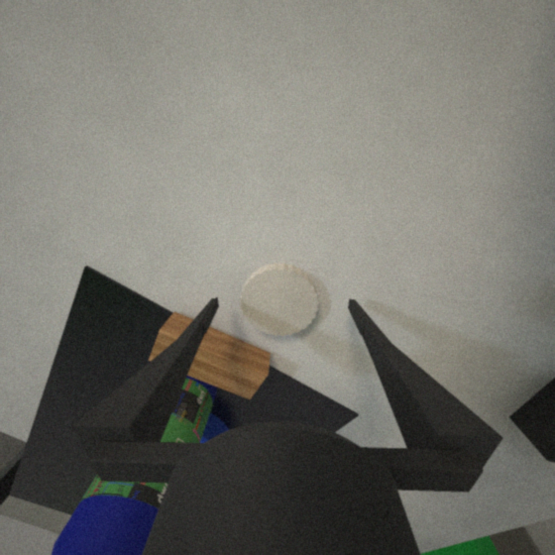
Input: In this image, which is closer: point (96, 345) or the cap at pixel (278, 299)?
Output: the cap at pixel (278, 299)
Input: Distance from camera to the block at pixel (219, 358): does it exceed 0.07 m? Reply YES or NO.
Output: YES
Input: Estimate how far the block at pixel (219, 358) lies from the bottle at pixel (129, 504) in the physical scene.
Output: 0.088 m
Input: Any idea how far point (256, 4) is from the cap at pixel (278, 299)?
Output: 0.160 m
